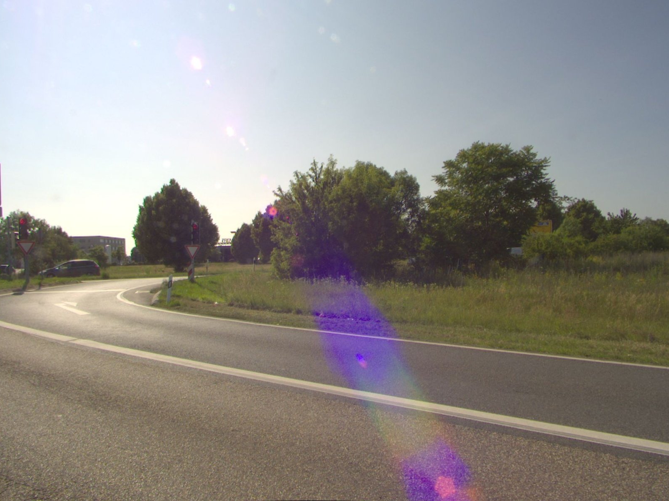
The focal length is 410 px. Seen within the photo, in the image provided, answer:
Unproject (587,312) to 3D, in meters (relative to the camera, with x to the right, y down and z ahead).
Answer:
(6.48, 1.53, 10.93)

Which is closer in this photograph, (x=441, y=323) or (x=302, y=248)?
(x=441, y=323)

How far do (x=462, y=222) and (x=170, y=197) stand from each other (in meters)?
32.7

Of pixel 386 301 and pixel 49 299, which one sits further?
pixel 49 299

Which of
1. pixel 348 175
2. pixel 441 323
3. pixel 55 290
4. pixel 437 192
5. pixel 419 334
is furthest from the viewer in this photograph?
pixel 437 192

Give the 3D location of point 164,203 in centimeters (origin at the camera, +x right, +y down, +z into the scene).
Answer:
(-1950, -517, 4599)

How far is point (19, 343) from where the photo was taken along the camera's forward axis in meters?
7.12

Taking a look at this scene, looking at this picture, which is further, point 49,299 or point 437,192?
point 437,192

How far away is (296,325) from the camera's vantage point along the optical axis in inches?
383

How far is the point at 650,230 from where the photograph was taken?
4892 cm

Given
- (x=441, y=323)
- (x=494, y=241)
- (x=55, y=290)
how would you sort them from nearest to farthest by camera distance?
(x=441, y=323) → (x=55, y=290) → (x=494, y=241)

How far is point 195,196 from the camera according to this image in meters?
49.4

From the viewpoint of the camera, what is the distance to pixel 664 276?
2197 cm

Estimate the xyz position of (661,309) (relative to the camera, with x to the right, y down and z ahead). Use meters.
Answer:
(8.05, 1.40, 10.63)

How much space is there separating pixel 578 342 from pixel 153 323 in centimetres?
917

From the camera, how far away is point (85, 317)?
10652 millimetres

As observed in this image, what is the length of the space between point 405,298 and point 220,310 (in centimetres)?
576

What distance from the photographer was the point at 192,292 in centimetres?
1689

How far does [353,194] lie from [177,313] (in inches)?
545

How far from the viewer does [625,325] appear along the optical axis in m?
9.75

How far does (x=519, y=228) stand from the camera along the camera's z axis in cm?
3014

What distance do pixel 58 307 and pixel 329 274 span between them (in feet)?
38.8

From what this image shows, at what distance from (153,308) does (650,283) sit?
21576 mm
